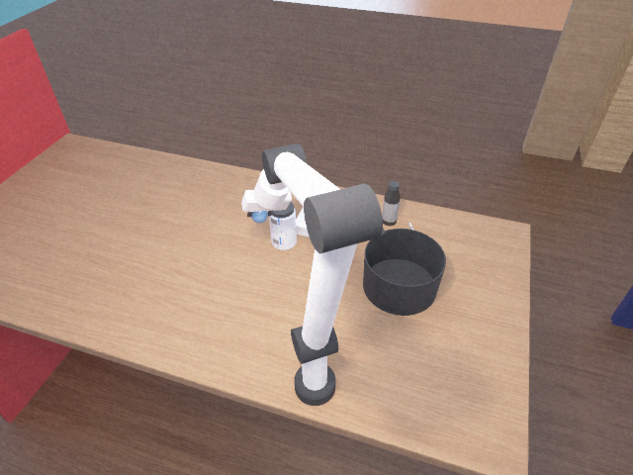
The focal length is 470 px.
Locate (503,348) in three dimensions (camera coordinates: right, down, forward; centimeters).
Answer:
(44.0, 26.1, 111.4)

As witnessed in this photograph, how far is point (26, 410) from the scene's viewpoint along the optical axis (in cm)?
189.6

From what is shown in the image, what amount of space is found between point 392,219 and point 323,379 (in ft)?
1.917

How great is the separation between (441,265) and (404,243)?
127 millimetres

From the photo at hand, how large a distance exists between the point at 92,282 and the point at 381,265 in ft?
2.556

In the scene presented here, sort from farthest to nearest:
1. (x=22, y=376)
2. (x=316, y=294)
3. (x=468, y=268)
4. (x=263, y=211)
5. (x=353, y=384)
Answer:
(x=22, y=376) → (x=468, y=268) → (x=263, y=211) → (x=353, y=384) → (x=316, y=294)

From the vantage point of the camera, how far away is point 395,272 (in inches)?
50.55

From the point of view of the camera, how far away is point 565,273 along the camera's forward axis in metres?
2.403

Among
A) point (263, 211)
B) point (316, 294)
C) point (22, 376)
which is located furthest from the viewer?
point (22, 376)

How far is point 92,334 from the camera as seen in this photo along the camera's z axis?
1149 millimetres

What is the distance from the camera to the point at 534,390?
6.378ft

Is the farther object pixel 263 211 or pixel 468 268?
pixel 468 268

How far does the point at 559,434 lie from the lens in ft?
5.942

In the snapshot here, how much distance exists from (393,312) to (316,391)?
0.978ft

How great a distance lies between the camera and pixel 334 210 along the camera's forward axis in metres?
0.535

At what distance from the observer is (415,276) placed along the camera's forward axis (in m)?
1.273

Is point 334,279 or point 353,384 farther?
point 353,384

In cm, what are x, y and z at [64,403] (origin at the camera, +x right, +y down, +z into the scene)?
(-101.6, 66.9, 191.6)

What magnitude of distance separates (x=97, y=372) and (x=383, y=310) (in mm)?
1425

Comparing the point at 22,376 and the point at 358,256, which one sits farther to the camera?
the point at 22,376

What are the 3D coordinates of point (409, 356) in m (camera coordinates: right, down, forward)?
(0.217, 0.276, 1.100)

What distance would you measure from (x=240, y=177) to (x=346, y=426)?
3.004 ft

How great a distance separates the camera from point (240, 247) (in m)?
1.362
